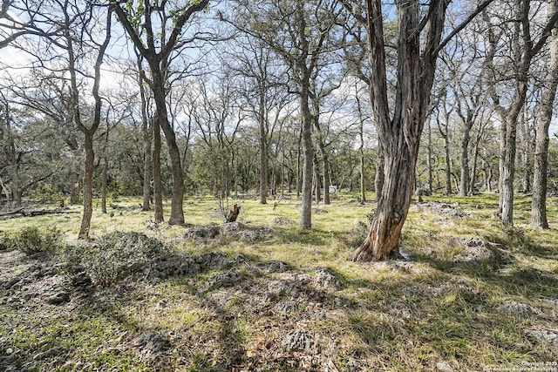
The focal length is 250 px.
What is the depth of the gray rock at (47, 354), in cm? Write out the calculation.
Edges: (32, 359), (62, 348)
Physical size ≈ 29.9 cm
Size in pixels = √((62 - 32)² + (359 - 348)²) = 32 px
Depth = focal length · physical size / size in pixels = 250 · 29.9 / 32 = 233.6 cm
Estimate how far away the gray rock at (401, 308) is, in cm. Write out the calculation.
Edges: (390, 310), (411, 309)
Physical size ≈ 24.0 cm
Size in pixels = √((411 - 390)² + (310 - 309)²) = 21 px
Depth = focal length · physical size / size in pixels = 250 · 24.0 / 21 = 285.7 cm
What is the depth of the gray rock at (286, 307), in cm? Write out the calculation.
Edges: (276, 310), (298, 304)
Physical size ≈ 26.6 cm
Size in pixels = √((298 - 276)² + (310 - 304)²) = 23 px
Depth = focal length · physical size / size in pixels = 250 · 26.6 / 23 = 289.1 cm
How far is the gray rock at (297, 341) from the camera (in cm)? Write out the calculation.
Edges: (281, 341), (317, 341)
Physical size ≈ 34.8 cm
Size in pixels = 317 - 281 = 36 px
Depth = focal length · physical size / size in pixels = 250 · 34.8 / 36 = 241.7 cm
